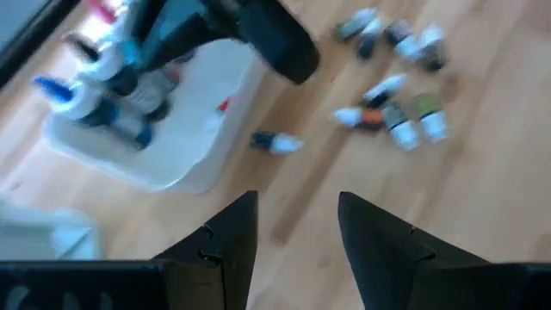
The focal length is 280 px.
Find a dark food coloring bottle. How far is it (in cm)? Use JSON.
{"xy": [81, 103], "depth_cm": 21.8}
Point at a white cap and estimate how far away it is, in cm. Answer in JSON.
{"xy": [402, 133], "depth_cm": 27.0}
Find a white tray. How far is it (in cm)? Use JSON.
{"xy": [182, 158], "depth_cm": 29.9}
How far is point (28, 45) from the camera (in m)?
0.36
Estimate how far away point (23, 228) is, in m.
0.22
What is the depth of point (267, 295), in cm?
25.5
